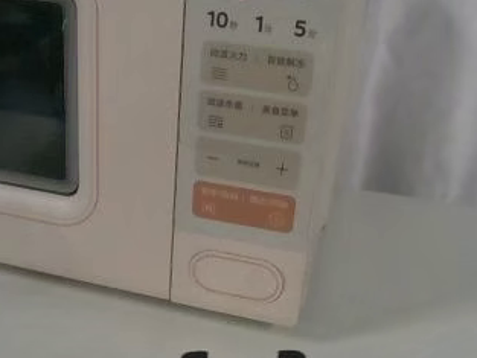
[request] How long is the button at x=238, y=274 from one end to the other? In centimeters, please. Answer in a sentence.
[reply] The estimate for the length of the button at x=238, y=274 is 5.8 cm.
[request] At what distance from the camera does the button at x=238, y=274 appear? In centimeters, please. Answer in a sentence.
[reply] Relative to the camera, the button at x=238, y=274 sits at a depth of 35.7 cm.
